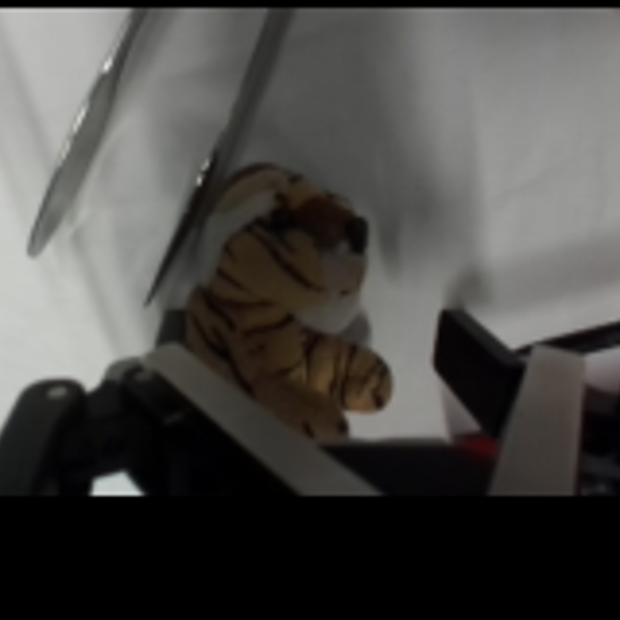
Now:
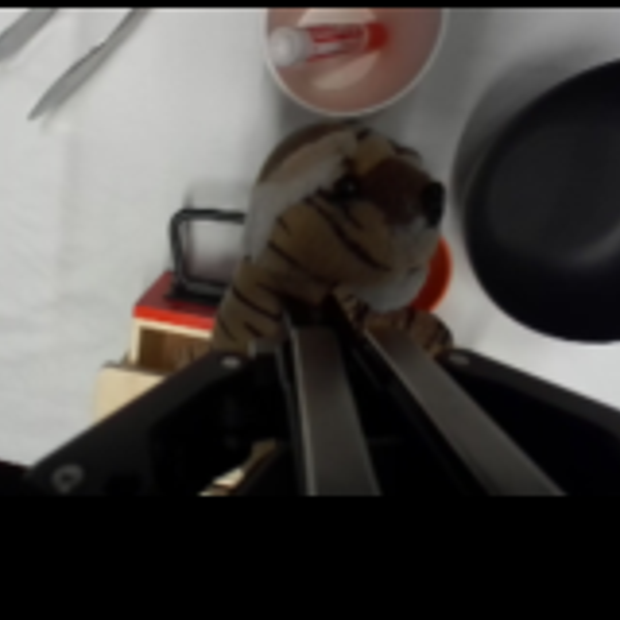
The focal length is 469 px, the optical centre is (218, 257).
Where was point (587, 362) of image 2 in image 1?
out of view
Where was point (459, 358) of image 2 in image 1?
on the gripper
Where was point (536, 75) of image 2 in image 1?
out of view
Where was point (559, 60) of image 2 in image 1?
out of view
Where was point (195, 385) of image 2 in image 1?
on the gripper
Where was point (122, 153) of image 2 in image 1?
hidden
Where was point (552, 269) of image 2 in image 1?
out of view
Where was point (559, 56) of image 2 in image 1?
out of view
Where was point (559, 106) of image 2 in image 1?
out of view
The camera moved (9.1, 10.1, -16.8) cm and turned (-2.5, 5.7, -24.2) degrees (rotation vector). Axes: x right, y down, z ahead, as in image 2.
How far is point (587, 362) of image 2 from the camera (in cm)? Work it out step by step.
Match in image 1: out of view, so can't triangulate
Depth ≈ 37.7 cm
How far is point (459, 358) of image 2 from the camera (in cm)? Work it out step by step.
Match in image 1: it moves with the camera, so can't triangulate
Depth ≈ 10.9 cm
